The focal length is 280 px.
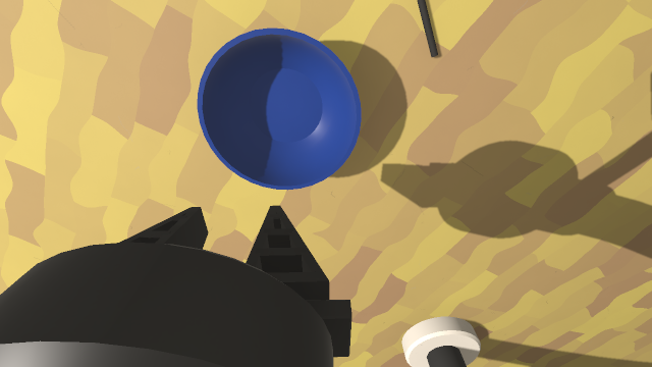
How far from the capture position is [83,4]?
0.168 metres

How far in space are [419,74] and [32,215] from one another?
0.346m

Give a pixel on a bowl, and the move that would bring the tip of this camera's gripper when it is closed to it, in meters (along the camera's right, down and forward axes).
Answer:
(279, 108), offset (0.008, -0.071, 0.067)

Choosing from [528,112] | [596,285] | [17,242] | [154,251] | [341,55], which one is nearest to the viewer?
[154,251]

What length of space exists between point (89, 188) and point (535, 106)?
1.181 ft

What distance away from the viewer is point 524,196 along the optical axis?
0.244 metres

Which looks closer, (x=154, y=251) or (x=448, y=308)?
(x=154, y=251)

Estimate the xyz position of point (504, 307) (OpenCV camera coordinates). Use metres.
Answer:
(0.207, 0.144, 0.320)

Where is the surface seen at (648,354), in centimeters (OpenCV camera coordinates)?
(43.9, 23.2, 37.6)

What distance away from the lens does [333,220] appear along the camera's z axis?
253 millimetres

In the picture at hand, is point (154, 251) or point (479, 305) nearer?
point (154, 251)

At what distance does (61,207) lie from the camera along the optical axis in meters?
0.241

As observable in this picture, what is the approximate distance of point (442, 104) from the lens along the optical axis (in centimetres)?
20.2

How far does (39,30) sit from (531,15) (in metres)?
0.312

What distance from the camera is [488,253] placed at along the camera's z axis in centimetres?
27.7

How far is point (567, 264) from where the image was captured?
0.942 feet

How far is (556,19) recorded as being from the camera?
0.177 meters

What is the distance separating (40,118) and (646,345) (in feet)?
2.305
